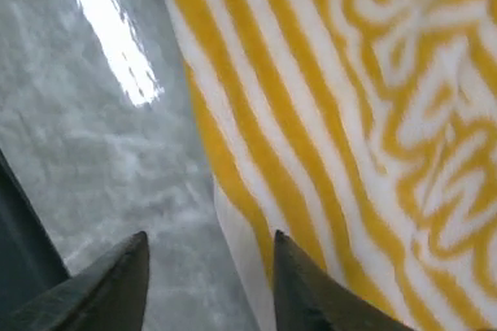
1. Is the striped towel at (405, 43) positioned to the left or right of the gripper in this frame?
That's right.
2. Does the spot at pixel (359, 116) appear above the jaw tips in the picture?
Yes.
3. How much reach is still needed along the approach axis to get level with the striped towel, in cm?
Approx. 8.8 cm.
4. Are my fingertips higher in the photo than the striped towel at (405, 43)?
No.
